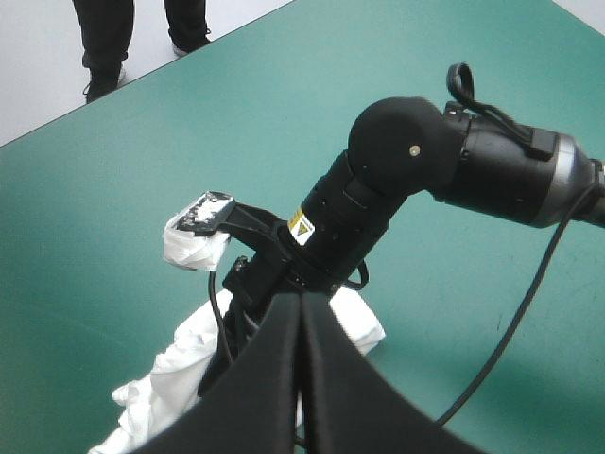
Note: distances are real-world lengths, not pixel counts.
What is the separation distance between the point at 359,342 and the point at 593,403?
225mm

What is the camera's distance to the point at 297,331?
95 millimetres

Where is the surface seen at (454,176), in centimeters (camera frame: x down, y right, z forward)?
(-1.8, 10.0, 30.1)

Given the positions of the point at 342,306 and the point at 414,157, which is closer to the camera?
the point at 414,157

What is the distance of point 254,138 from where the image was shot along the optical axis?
59.9 centimetres

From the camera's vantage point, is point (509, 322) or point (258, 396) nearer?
point (258, 396)

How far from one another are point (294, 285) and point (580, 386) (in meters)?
0.321

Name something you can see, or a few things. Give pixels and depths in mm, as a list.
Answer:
- T-shirt (171, 379): 398 mm

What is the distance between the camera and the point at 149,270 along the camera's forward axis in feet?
1.678

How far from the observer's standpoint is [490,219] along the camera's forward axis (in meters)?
0.540

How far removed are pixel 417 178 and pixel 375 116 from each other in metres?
0.046

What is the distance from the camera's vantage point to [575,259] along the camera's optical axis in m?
0.515

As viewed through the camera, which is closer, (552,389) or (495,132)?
(495,132)

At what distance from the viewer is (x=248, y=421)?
0.065 meters

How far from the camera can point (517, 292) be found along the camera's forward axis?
19.57 inches

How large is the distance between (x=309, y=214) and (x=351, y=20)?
0.477 m

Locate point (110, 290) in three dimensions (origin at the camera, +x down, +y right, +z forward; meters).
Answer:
(0.093, -0.200, 0.500)

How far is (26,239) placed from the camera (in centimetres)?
53.0
